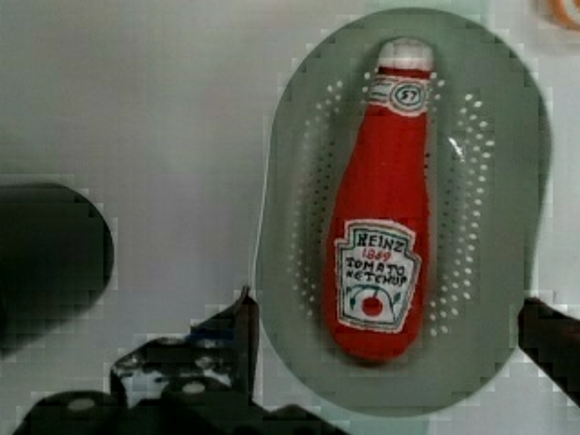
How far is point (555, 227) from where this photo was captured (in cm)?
31.8

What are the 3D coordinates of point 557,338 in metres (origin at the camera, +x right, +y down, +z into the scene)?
(0.072, 0.032, 0.153)

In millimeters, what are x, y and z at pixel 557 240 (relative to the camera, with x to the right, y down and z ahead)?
(150, 13, 319)

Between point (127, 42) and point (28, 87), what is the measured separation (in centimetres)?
6.4

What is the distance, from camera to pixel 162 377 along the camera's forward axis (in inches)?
4.49

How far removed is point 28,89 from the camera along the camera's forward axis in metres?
0.327

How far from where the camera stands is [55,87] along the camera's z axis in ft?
1.076

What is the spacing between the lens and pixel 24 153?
0.329 m

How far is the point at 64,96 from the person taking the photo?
1.079 ft

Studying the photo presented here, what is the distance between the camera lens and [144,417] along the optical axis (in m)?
0.101

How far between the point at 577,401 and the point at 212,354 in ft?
0.305

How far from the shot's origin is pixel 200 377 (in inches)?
4.14

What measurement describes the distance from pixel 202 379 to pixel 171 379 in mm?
10

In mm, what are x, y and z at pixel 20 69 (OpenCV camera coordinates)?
(-158, -87, 326)

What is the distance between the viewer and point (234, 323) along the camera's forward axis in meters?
0.134
